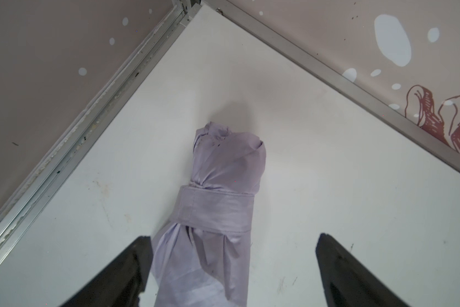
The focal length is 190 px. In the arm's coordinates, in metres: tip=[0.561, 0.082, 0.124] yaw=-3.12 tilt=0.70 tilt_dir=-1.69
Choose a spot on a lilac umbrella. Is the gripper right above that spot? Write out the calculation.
Lilac umbrella: at (202, 247)
Where the gripper would land: (227, 222)
Error right in the picture ~ -0.018 m
Error up in the picture ~ -0.020 m
Picture right, in the arm's axes = (cos(yaw), sin(yaw)) = (cos(-3.12), sin(-3.12)) = (-1.000, -0.022)
Picture up, in the arm's axes = (-sin(yaw), cos(yaw)) = (0.022, -1.000)
Move = error right * picture right + error up * picture up = -0.018 * (-1.000, -0.022) + (-0.020) * (0.022, -1.000) = (0.018, 0.020) m
Goal = tip + move = (0.561, 0.082) + (0.018, 0.020) = (0.579, 0.102) m
Distance to move = sqrt(0.018**2 + 0.020**2) = 0.027 m
Lined up (within 0.02 m)? 0.027 >= 0.02, so no
